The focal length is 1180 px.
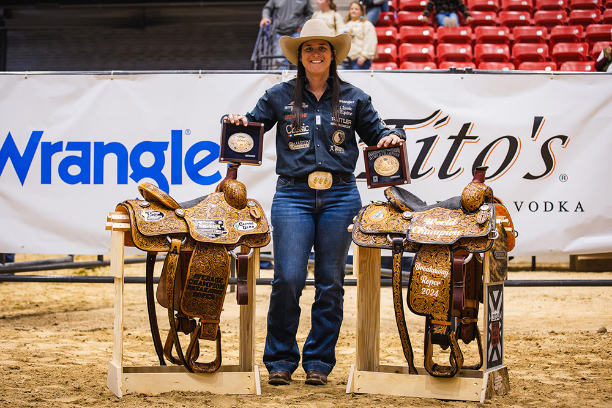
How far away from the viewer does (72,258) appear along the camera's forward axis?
12.7 metres

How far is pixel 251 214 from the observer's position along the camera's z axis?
235 inches

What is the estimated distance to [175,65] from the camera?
2720 cm

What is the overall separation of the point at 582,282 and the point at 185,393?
381cm

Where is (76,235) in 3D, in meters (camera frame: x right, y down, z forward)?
(-1.72, 0.24, 8.84)

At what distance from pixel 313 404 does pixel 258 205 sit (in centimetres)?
134

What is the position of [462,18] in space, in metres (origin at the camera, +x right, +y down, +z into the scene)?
(2.81, -3.34, 21.16)

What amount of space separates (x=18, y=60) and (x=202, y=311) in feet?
76.8

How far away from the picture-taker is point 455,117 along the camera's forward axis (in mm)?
8719

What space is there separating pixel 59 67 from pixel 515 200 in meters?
20.5

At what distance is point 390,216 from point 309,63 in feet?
3.10

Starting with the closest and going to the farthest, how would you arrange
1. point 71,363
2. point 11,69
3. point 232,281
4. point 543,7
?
1. point 71,363
2. point 232,281
3. point 543,7
4. point 11,69

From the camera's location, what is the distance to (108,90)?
8937mm

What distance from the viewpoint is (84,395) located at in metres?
5.45

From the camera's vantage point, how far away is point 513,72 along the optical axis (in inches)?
345

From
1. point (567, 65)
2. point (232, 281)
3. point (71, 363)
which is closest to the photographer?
point (71, 363)

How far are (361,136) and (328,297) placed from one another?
0.93m

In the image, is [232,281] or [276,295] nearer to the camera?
[276,295]

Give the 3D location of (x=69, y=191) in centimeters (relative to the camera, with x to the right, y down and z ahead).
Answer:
(-177, -9, 881)

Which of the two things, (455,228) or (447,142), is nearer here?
(455,228)

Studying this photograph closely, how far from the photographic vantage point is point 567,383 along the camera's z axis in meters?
6.04

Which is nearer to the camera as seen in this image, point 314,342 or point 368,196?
point 314,342

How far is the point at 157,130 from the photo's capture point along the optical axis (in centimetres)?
886
